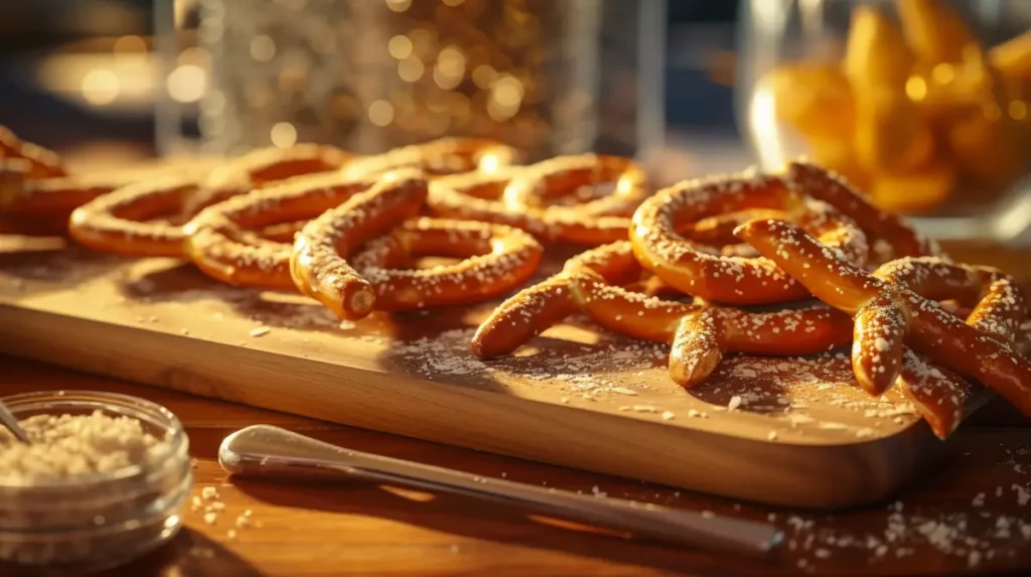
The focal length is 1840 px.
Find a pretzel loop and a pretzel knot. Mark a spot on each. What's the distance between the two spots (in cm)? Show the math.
Pretzel loop: pixel (719, 267), depth ≈ 52.2 cm
Pretzel knot: pixel (654, 318), depth ≈ 51.4 cm
Offset across the image ≈ 2.4 cm
Depth offset = 52.2 - 51.4 = 0.8 cm
Straight-line distance = √(offset across the image² + depth offset²) = √(2.4² + 0.8²) = 2.5 cm
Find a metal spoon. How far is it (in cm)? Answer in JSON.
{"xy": [536, 498], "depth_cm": 44.3}
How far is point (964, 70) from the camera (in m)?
0.666
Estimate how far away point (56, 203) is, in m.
0.634
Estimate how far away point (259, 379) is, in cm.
51.6
